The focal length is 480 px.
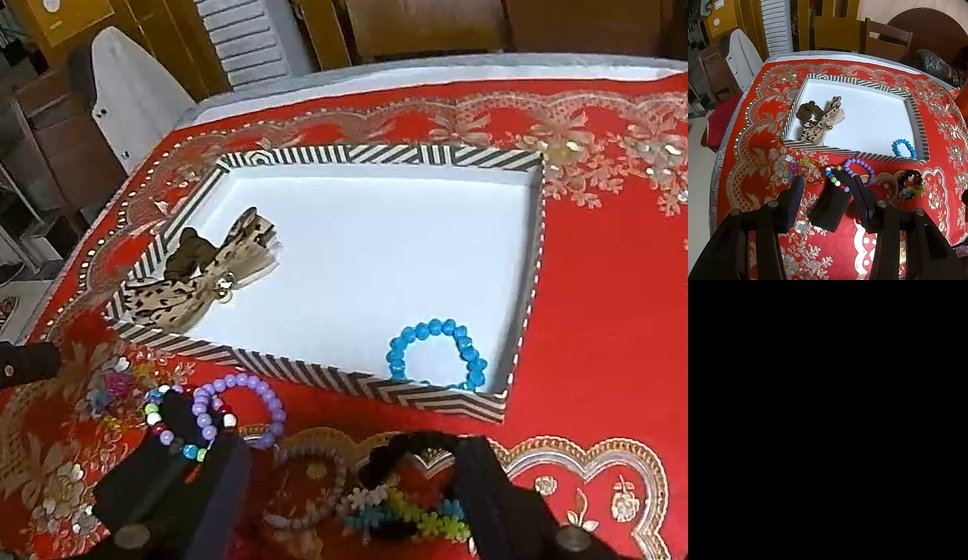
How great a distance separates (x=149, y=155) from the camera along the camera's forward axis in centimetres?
67.1

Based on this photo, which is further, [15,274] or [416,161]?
[15,274]

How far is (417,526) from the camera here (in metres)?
0.220

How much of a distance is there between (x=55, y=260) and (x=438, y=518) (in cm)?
245.1

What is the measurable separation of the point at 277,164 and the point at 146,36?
35.81 inches

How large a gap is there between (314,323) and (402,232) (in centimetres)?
10.6

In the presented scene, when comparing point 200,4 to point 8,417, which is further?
point 200,4

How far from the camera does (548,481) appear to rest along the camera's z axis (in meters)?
0.228

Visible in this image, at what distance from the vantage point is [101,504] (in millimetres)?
266

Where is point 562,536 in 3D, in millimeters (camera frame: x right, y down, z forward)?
(41, 47, 72)

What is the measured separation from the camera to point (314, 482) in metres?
0.266

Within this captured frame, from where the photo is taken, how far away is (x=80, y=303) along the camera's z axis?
46.0 centimetres

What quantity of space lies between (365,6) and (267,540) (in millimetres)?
1075

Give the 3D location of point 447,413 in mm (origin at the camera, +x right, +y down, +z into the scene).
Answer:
(62, 79, 271)

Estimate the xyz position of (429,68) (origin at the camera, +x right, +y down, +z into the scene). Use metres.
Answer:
(0.117, -0.295, 0.607)

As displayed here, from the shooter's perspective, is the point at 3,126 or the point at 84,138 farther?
the point at 3,126

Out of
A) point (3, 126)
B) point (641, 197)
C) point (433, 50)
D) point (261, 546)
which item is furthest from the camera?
point (3, 126)

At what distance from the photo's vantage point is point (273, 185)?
490 millimetres

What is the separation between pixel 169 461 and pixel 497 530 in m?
0.244

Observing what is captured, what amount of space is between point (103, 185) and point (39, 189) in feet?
4.663

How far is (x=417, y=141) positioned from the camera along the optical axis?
19.10 inches

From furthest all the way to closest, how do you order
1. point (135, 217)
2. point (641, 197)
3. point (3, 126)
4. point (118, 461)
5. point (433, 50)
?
1. point (3, 126)
2. point (433, 50)
3. point (135, 217)
4. point (641, 197)
5. point (118, 461)

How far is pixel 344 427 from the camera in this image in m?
0.286
